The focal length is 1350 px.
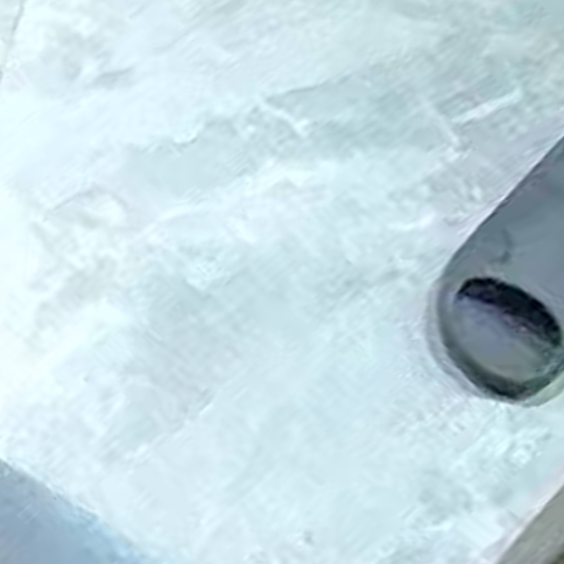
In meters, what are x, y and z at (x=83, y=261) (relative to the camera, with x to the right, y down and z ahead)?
(-0.146, -0.015, 0.988)

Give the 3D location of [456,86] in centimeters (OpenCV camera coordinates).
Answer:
(13.4, -15.1, 108.3)

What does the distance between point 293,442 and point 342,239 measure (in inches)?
6.63

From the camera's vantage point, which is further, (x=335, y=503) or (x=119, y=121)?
(x=119, y=121)

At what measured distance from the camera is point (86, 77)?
43.11 inches

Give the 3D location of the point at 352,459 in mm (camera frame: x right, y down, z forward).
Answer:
(49, 122, 932)

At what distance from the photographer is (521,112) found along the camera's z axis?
1.081m

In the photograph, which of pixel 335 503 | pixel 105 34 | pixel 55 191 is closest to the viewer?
pixel 335 503

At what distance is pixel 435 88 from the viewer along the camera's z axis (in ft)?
3.587

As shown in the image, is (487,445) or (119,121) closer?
(487,445)

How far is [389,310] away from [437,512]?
0.159 m

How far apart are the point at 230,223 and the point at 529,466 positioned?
0.923ft

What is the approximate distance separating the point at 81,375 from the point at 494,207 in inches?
13.22

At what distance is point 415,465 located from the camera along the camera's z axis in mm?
932

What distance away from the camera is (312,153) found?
1063 mm

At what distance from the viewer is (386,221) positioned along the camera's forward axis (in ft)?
3.392

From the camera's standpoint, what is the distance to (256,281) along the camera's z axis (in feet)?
3.278

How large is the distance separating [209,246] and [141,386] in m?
0.129

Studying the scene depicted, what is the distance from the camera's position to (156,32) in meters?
1.126

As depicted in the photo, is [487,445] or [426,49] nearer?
[487,445]

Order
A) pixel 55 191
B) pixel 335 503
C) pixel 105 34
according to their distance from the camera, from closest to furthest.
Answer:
pixel 335 503 → pixel 55 191 → pixel 105 34

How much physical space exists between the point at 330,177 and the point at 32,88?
0.248 meters

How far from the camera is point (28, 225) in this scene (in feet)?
3.291
